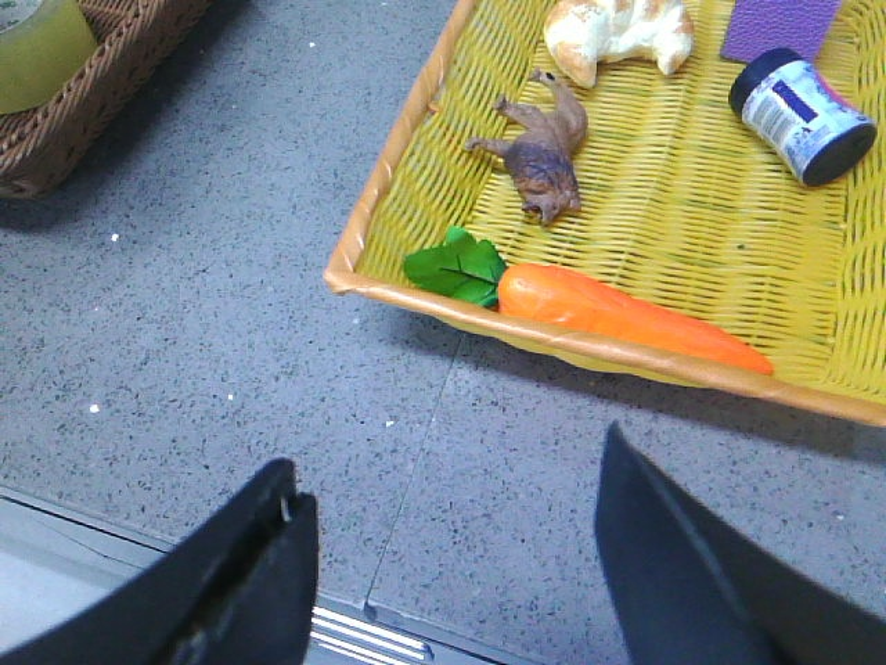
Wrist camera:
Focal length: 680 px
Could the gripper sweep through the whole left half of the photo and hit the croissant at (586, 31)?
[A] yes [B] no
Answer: B
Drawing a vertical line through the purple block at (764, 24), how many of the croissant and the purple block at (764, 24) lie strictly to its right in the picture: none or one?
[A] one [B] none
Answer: B
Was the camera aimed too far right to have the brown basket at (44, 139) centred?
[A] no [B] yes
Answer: B
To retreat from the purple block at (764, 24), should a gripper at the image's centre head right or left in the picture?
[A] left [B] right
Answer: A
